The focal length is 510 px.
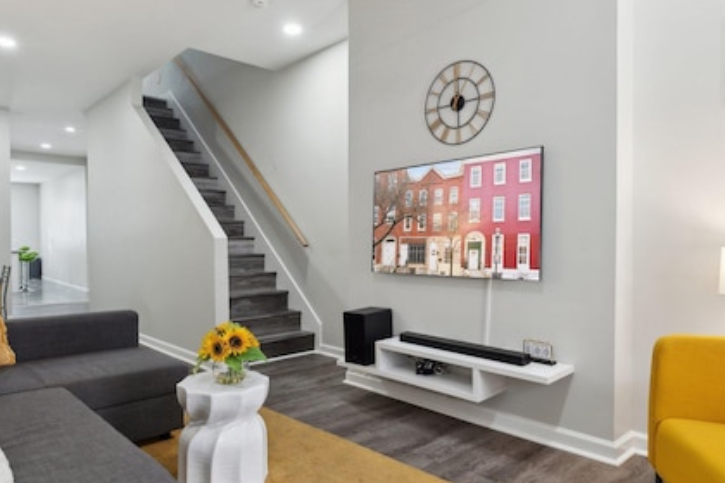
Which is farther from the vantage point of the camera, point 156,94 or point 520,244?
point 156,94

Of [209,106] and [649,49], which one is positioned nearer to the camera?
[649,49]

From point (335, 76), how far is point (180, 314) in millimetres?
2696

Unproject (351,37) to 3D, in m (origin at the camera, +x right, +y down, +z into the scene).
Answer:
(-0.09, -1.56, 3.93)

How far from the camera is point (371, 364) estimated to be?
3.41 m

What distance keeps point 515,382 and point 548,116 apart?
59.2 inches

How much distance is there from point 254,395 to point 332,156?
3042 millimetres

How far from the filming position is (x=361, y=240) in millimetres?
3862

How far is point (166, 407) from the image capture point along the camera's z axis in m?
2.79

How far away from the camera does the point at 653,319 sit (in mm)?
2639

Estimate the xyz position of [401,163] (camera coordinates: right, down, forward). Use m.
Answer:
(0.27, -0.55, 3.59)

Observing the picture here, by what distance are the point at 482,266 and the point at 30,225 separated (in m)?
14.2

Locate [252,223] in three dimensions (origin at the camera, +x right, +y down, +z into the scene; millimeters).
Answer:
(-1287, -203, 5888)

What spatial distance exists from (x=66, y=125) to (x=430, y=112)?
20.8ft

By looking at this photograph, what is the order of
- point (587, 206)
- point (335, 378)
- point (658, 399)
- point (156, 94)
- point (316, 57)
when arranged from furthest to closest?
point (156, 94) > point (316, 57) > point (335, 378) > point (587, 206) > point (658, 399)

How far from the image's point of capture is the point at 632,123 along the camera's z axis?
2710 millimetres

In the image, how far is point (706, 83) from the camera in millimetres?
2505

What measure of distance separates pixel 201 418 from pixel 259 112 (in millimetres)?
4245

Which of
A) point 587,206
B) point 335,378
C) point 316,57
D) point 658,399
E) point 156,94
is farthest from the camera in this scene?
point 156,94

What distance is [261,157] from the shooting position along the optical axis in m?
5.72

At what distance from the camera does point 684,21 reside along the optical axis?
258 centimetres

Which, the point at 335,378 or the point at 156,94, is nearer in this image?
the point at 335,378

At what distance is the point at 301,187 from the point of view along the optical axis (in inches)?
205
